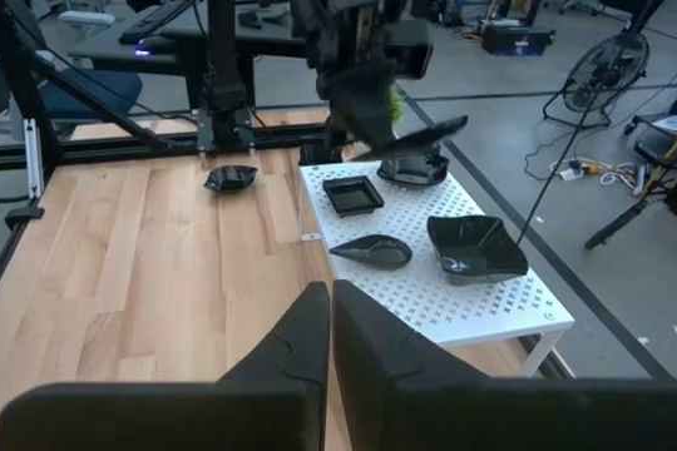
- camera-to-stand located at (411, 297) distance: 42cm.
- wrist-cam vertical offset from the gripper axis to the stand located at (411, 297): 16cm down.
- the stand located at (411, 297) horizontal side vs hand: Right.
